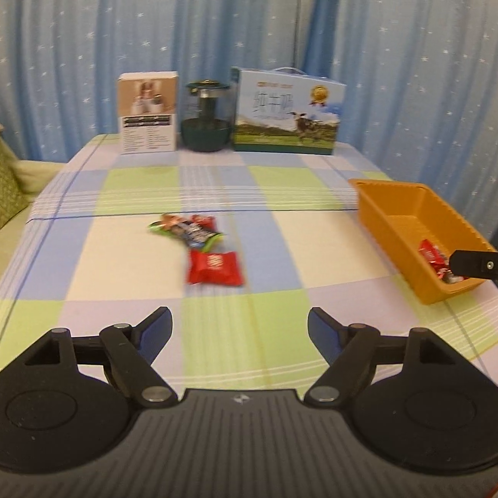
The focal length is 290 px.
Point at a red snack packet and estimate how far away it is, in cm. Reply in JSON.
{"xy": [208, 267], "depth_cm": 32.9}
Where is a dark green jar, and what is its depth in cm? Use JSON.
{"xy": [206, 118], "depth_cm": 63.1}
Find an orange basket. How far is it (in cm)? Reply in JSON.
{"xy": [400, 213], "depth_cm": 51.5}
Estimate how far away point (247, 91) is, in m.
0.591
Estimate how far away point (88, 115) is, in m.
0.919
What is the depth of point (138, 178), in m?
0.528
